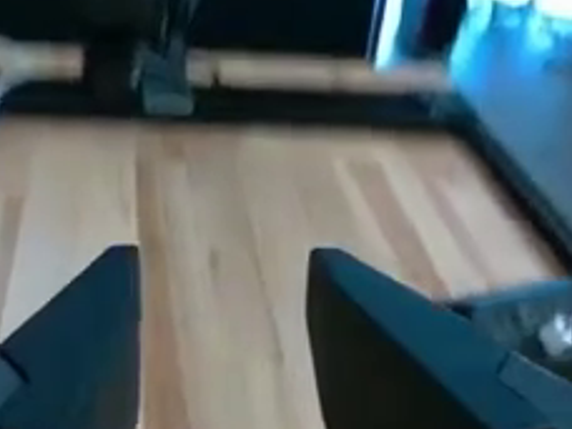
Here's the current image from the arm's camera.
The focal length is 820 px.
- depth reading for the point at (362, 21): 174.5 cm
- the point at (495, 405) depth from viewpoint: 7.0 cm
- viewer distance to the point at (402, 119): 83.6 cm
- extra camera distance the point at (309, 86) compared to the point at (284, 284): 28.1 cm
